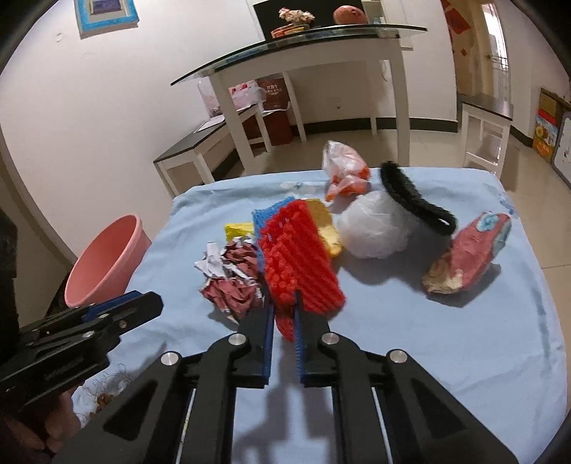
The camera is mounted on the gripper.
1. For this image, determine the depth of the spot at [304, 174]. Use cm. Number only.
29.8
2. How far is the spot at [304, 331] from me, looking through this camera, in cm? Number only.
8.5
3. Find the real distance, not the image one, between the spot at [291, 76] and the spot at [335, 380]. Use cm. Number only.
192.6
